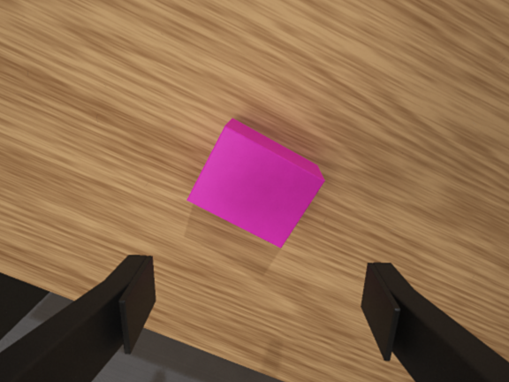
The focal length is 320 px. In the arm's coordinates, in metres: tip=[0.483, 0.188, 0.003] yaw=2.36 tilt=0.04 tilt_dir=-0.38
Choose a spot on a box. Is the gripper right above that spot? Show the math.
Box: pixel (256, 183)
Going straight down, the gripper lands at: (264, 206)
Offset right in the picture ~ -0.006 m
Offset up in the picture ~ 0.018 m
Picture right, in the arm's axes = (cos(yaw), sin(yaw)) = (cos(2.36), sin(2.36)) = (-0.710, 0.704)
Picture up, in the arm's axes = (-sin(yaw), cos(yaw)) = (-0.704, -0.710)
Move = offset right * picture right + offset up * picture up = -0.006 * (-0.710, 0.704) + 0.018 * (-0.704, -0.710) = (-0.008, -0.017) m
Goal = tip + move = (0.483, 0.188) + (-0.008, -0.017) = (0.475, 0.171) m
Length of the move = sqrt((-0.008)**2 + (-0.017)**2) = 0.019 m
Lined up (within 0.02 m)? 0.019 < 0.02, so yes
